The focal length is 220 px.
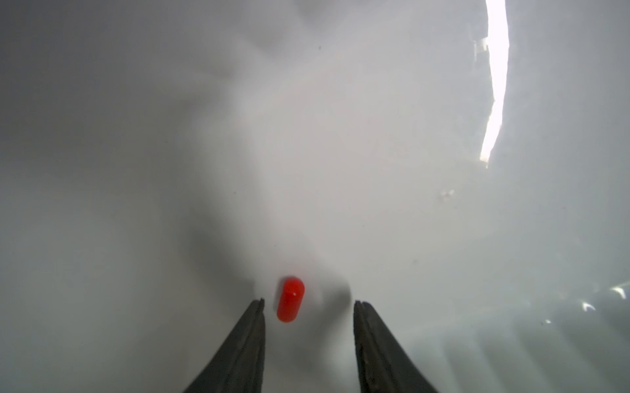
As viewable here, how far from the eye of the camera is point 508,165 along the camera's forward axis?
0.078 meters

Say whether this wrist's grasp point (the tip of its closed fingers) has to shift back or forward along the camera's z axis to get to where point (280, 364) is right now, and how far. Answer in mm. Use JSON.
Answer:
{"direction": "forward", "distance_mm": 27}

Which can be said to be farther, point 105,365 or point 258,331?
point 105,365

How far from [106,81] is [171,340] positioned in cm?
12.6

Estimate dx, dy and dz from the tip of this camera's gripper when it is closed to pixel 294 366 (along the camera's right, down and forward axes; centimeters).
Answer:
(-1.0, 4.0, 2.7)

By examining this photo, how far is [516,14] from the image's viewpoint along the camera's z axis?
0.213 feet

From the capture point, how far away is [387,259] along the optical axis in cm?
9.5

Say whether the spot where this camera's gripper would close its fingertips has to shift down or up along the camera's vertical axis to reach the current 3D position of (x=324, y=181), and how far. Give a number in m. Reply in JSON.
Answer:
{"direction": "up", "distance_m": 0.054}

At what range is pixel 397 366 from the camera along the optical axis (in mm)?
61

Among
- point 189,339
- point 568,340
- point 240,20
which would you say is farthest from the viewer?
point 189,339

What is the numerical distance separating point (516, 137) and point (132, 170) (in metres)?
0.147

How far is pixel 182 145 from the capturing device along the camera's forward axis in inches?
3.44

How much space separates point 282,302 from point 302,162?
2.45 inches

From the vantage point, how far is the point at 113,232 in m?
0.104

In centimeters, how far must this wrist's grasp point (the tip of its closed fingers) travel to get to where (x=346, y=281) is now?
2.0

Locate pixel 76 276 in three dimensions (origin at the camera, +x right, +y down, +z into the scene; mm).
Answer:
(-124, 42, 116)

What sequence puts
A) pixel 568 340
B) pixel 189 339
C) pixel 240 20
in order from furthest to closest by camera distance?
1. pixel 189 339
2. pixel 568 340
3. pixel 240 20

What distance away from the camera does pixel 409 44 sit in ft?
0.227

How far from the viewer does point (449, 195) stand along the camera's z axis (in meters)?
0.083

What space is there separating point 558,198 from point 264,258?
116 millimetres

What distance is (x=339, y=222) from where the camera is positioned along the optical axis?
0.091 m

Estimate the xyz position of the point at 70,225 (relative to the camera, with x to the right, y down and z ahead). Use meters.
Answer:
(-0.116, 0.015, 0.105)

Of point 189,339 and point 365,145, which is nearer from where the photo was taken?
point 365,145

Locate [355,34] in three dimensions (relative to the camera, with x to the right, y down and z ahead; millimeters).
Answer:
(14, -47, 69)

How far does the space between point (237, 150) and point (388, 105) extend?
57 mm

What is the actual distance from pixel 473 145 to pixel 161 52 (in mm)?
114

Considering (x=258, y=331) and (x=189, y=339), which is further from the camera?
(x=189, y=339)
